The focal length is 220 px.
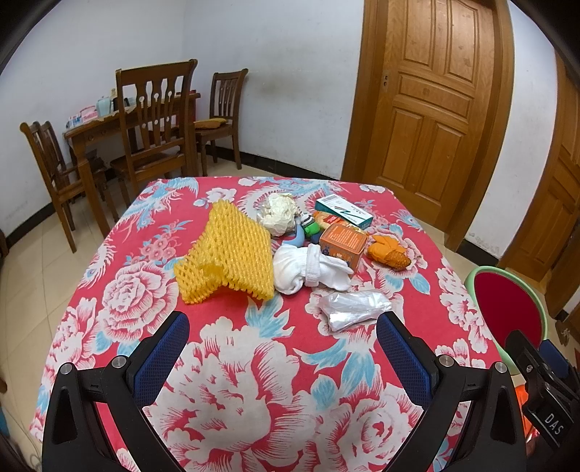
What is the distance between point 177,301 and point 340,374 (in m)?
0.18

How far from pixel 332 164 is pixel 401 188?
0.55 meters

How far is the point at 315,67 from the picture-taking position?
3.790 ft

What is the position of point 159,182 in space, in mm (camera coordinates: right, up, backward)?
(-278, 146, -427)

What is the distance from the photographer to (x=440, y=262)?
302mm

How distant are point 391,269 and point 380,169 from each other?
1483mm

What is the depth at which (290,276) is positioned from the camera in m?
0.22

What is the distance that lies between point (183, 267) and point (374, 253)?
0.780 feet

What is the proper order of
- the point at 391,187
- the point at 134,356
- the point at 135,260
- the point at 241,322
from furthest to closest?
the point at 391,187, the point at 135,260, the point at 241,322, the point at 134,356

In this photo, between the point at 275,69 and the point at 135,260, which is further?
the point at 275,69

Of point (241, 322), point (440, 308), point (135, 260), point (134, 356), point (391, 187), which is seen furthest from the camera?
point (391, 187)

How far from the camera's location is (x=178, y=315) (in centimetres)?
9.9

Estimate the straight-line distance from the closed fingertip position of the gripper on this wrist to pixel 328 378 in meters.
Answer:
0.10

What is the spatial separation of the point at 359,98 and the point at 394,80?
34.6 cm

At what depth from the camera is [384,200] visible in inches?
17.56

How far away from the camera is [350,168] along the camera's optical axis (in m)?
1.44

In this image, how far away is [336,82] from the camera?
45.37 inches

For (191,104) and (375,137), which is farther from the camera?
(375,137)

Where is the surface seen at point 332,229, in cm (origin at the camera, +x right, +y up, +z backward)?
(5.7, 2.3, -26.5)

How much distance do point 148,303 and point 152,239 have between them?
0.393 ft

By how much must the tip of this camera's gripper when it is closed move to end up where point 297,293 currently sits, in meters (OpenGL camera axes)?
(0.014, -0.015, -0.114)

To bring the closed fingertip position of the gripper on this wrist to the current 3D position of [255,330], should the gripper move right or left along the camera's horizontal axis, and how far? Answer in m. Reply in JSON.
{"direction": "left", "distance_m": 0.028}

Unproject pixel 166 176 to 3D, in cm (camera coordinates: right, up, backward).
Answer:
(-85.1, 51.7, -138.7)

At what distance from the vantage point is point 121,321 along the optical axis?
18.7cm

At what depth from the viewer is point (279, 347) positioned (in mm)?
194

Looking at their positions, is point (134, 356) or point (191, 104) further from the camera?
point (191, 104)

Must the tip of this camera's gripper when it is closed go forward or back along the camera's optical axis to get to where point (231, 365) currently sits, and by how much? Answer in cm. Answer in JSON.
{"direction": "forward", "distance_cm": 4.6}
